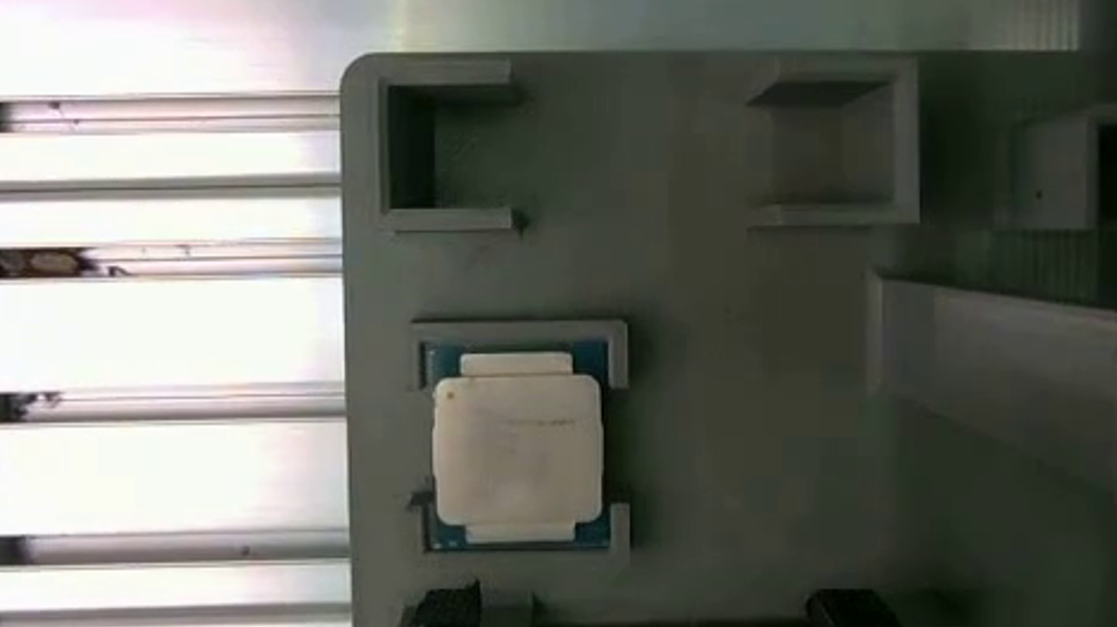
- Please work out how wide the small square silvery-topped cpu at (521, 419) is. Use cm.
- approximately 4.3 centimeters
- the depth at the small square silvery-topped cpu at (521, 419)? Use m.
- approximately 0.239 meters
